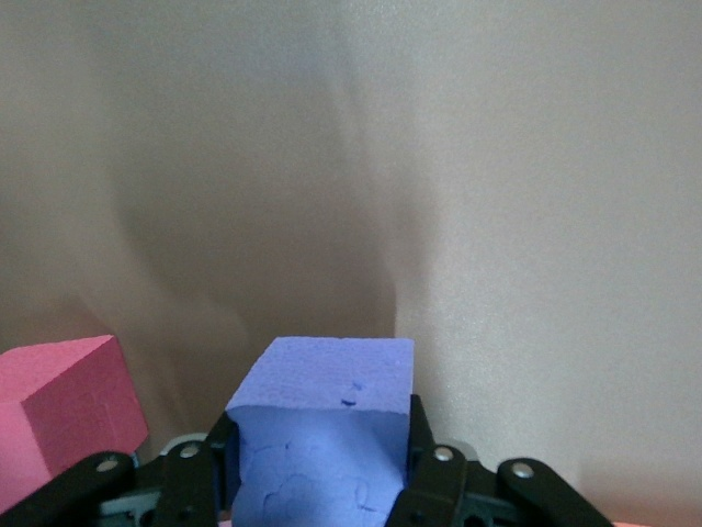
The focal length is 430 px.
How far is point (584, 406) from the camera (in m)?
0.211
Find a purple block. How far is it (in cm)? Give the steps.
Pixel: (320, 408)
Opposite edges: (240, 432), (408, 432)
Apparent size = 408 − 240 = 168 px
Real size ≈ 5.1 cm
Depth = focal length × real size ÷ apparent size = 430 × 5.1 ÷ 168 = 13.1 cm
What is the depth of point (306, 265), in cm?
20.0
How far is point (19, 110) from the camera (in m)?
0.189
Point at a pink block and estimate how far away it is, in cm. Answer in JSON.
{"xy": [69, 405], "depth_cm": 18.1}
